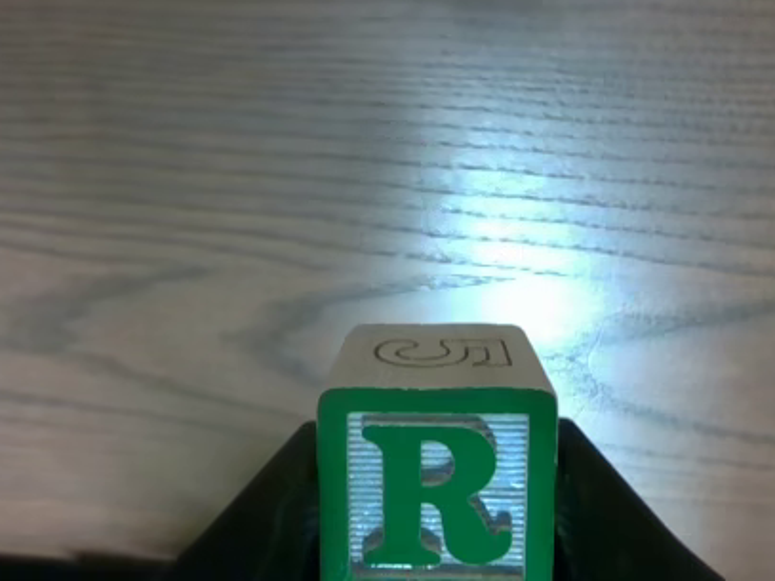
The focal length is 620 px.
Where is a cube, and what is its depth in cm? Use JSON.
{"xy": [440, 399], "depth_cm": 7.6}
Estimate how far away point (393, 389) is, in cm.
7.6
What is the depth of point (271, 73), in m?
0.18
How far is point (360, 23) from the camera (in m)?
0.17
